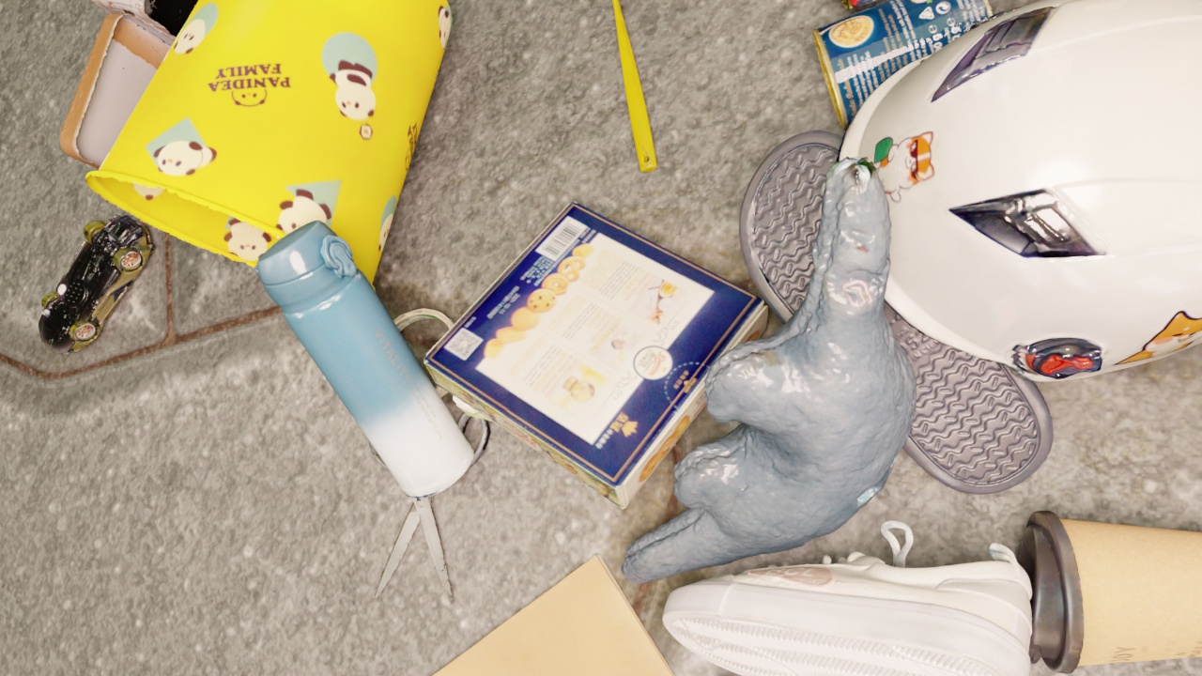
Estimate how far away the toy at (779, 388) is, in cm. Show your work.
Opposite edges: (857, 158), (644, 582)
Physical size parallel to the image plane: about 29.4 cm
Apparent size = sqrt((857 - 644)^2 + (582 - 158)^2) = 474 px
Focal length: about 860 px
Distance from the camera = focal length * physical size / apparent size = 860 * 29.4 / 474 = 53.3 cm
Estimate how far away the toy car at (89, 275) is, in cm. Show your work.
Opposite edges: (132, 216), (54, 349)
Physical size parallel to the image plane: about 15.7 cm
Apparent size = sqrt((132 - 54)^2 + (349 - 216)^2) = 154 px
Distance from the camera = focal length * physical size / apparent size = 860 * 15.7 / 154 = 87.7 cm
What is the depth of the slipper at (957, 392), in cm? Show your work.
Opposite edges: (760, 163), (1015, 486)
Physical size parallel to the image plane: about 28.1 cm
Apparent size = sqrt((1015 - 760)^2 + (486 - 163)^2) = 412 px
Distance from the camera = focal length * physical size / apparent size = 860 * 28.1 / 412 = 58.7 cm
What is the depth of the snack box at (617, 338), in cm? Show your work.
Opposite edges: (669, 251), (521, 440)
Physical size parallel to the image plane: about 17.6 cm
Apparent size = sqrt((669 - 521)^2 + (440 - 251)^2) = 240 px
Distance from the camera = focal length * physical size / apparent size = 860 * 17.6 / 240 = 63.1 cm
